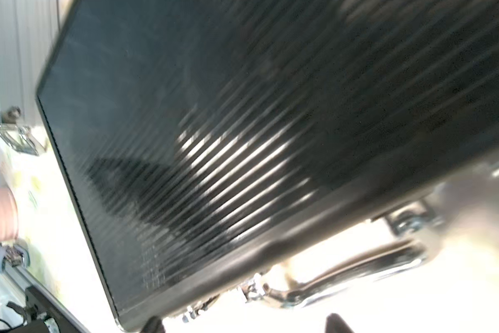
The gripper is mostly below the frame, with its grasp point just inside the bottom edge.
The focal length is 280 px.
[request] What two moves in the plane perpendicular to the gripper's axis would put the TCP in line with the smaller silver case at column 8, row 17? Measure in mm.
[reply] Left by 239 mm / up by 83 mm
